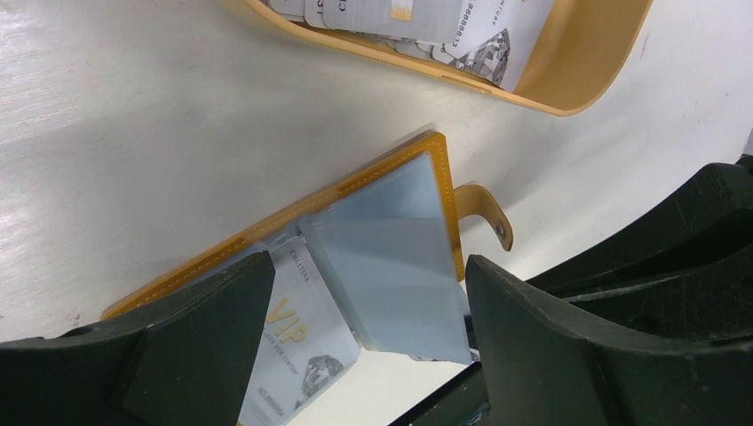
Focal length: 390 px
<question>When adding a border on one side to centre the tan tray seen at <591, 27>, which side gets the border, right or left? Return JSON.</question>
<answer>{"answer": "right"}</answer>
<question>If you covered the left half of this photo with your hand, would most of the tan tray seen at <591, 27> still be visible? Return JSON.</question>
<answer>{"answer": "yes"}</answer>
